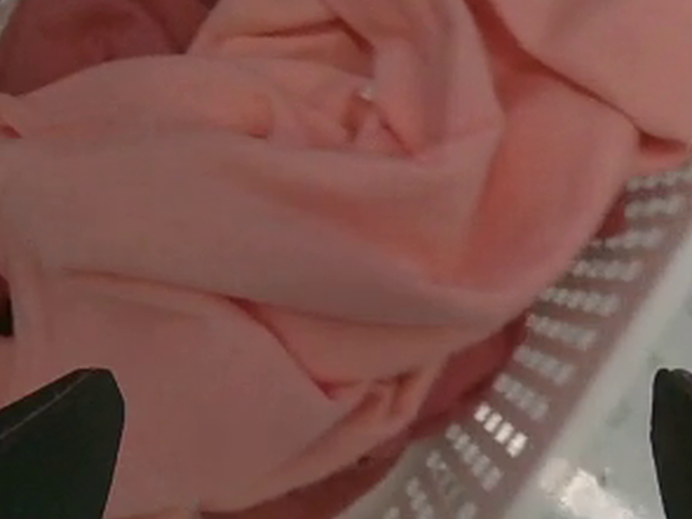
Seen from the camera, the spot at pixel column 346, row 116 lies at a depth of 10.0 in.
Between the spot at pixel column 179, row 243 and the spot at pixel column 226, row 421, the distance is 1.8 in.
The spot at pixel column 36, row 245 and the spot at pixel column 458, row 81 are 4.5 in apart.
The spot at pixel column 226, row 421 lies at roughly 9.2 in from the camera.
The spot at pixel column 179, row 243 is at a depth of 9.0 in.
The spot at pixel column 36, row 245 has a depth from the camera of 9.5 in.
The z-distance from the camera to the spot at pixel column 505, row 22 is 9.6 in.
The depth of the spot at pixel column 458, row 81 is 9.2 in.
